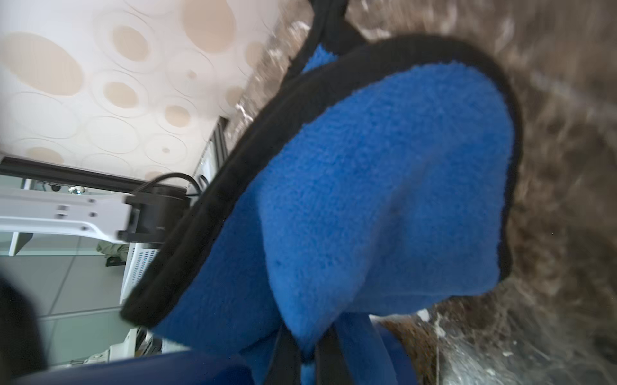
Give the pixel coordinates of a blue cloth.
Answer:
(384, 200)

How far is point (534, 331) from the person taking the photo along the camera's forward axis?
11.4cm

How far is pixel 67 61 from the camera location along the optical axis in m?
0.42

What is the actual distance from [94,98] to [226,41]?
0.31 metres

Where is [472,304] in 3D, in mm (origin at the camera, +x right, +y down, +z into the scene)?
(102, 66, 134)

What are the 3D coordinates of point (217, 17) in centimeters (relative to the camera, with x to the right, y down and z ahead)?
(-18.8, -33.6, 44.8)

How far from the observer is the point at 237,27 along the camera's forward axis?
471mm

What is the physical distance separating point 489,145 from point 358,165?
0.04 meters

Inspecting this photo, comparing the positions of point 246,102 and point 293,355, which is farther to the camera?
point 246,102

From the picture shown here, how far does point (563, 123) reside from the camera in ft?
0.39

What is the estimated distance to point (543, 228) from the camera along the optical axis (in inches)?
4.63

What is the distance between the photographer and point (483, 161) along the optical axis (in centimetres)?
6.7

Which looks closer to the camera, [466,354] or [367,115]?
[367,115]

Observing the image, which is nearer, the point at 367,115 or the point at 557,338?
the point at 367,115

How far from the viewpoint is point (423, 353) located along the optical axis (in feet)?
0.49

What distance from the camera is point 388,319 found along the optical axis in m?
0.17

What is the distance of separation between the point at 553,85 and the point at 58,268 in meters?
3.02

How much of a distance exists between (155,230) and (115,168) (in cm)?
42.8
